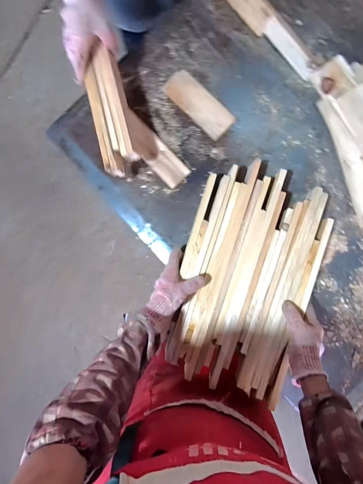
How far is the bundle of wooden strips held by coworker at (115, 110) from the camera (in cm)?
55.5
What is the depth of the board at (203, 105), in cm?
62.5
